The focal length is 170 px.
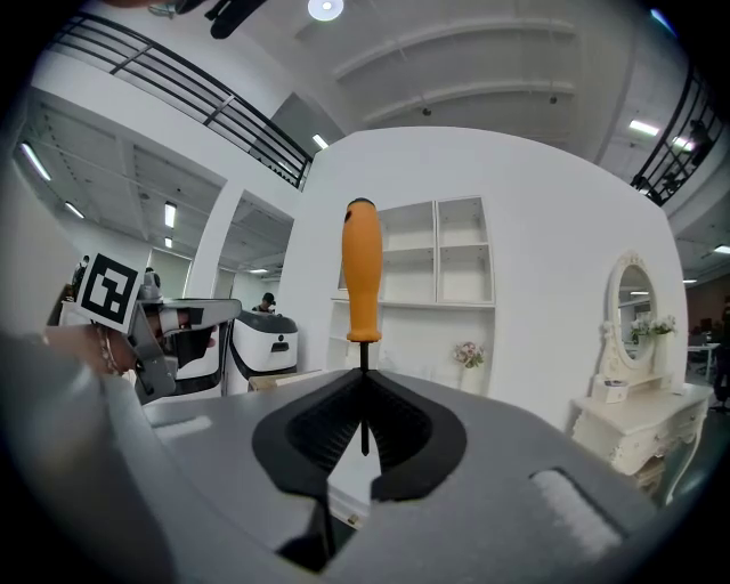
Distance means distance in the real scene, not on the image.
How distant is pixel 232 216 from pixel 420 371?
2.14m

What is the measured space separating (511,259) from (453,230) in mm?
413

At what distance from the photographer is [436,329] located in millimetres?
1003

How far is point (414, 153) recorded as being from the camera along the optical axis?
52.22 inches

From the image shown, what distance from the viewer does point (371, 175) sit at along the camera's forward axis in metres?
1.52

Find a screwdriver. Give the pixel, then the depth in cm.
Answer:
(362,269), 10.8 cm

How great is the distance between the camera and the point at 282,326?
4.032 ft

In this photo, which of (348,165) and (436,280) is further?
(348,165)

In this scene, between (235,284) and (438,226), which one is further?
(235,284)

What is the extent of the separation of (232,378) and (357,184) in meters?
2.00

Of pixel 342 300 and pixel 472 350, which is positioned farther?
pixel 342 300

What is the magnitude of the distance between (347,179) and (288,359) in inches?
72.94

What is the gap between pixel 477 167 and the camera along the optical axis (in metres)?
1.02

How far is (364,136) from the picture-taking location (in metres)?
1.76

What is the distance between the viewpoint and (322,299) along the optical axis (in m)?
1.50

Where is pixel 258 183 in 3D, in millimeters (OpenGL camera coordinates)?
(-1205, 1176, -1577)

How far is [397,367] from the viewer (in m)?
1.06

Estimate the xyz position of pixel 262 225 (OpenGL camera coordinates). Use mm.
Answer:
(-1629, 988, -2412)
